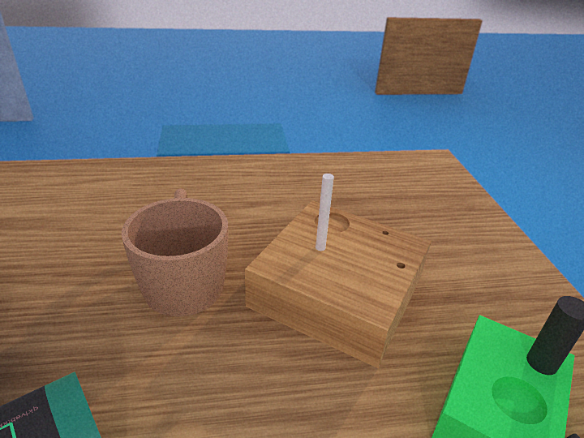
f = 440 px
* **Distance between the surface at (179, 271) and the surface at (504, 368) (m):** 0.22 meters
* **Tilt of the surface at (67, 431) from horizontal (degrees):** 26 degrees
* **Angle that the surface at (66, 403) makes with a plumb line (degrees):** 87 degrees
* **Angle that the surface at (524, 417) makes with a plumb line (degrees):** 90 degrees
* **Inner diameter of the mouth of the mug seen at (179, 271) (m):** 0.07 meters
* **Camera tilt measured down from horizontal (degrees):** 36 degrees
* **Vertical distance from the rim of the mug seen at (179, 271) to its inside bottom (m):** 0.06 meters
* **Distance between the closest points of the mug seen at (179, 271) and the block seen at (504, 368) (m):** 0.18 meters
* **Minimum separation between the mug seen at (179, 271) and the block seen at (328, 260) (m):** 0.02 meters
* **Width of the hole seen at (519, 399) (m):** 0.03 meters
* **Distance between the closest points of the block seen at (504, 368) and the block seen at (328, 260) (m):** 0.05 meters
